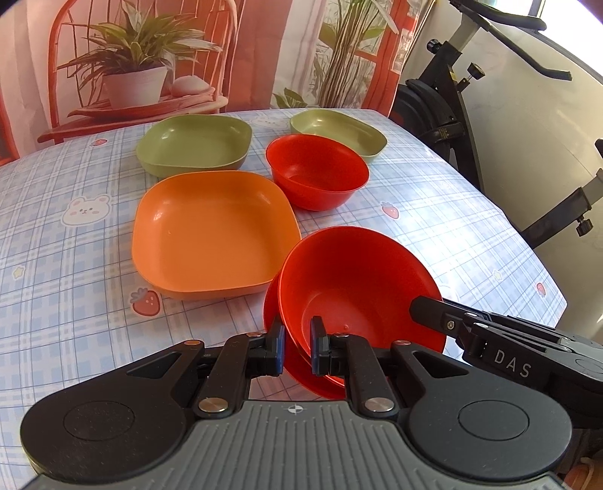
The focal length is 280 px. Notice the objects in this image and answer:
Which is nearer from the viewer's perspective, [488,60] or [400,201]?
[400,201]

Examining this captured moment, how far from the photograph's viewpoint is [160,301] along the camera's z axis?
21.2cm

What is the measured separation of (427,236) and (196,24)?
1.898 ft

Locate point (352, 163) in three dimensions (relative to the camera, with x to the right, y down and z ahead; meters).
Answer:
(0.069, -0.110, 0.324)

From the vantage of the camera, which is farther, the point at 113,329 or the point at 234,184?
the point at 234,184

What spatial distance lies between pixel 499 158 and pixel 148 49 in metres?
1.142

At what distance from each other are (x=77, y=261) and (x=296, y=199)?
0.235 m

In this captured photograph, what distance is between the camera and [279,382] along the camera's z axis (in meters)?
0.192

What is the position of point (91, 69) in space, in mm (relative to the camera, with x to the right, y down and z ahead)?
(-409, -371, 356)

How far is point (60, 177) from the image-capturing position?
279 mm

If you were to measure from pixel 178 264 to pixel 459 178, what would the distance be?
516mm

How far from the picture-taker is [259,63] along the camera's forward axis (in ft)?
1.791

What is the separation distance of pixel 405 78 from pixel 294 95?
2.134 ft

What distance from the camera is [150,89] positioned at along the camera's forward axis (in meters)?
0.464

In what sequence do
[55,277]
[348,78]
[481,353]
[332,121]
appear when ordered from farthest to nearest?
[348,78]
[332,121]
[55,277]
[481,353]

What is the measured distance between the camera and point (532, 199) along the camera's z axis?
0.733 metres

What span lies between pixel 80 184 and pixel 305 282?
1.044 ft

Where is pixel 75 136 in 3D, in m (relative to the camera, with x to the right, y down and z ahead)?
(-0.498, -0.268, 0.449)

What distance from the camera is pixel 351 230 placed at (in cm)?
19.1

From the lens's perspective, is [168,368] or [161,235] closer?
[168,368]

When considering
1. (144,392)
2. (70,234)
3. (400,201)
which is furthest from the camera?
(400,201)

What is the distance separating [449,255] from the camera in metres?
0.319

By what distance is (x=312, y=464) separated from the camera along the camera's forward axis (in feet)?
0.136
